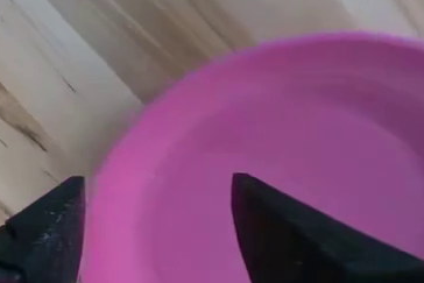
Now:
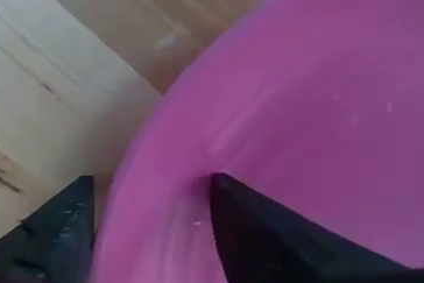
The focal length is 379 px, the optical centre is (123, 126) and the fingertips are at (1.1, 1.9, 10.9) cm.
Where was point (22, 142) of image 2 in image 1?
[53, 120]
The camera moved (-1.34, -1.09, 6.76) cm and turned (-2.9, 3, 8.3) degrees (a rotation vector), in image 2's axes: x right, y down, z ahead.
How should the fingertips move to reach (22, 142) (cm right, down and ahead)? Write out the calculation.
Same point in image 1: (53, 120)
Lens distortion: small
Without the rotation = (53, 120) rotated by (2.9, -3, -8.3) degrees = (31, 112)
Disparity in y = 112 - 142 = -30 px
Pixels from centre = 112 - 126 = -14 px
Depth = (focal length · move down - pixels from centre · move ahead) / disparity = (379 · (-1.09) - (-14) · 6.76) / (-30) = (-413.11 - (-94.64)) / (-30) = -318.47 / (-30) = 10.6 cm
Right of the camera = (x - centre x) · depth / focal length = (22 - 123) · 10.6 / 379 = -2.8 cm
Down from the camera = (y - centre y) · depth / focal length = (142 - 126) · 10.6 / 379 = 0.4 cm
From the fingertips = (right, down, depth) - fingertips = (-2.8, 0.4, 10.6) - (1.1, 1.9, 10.9) = (-3.9, -1.5, -0.3) cm
Between the fingers? maybe
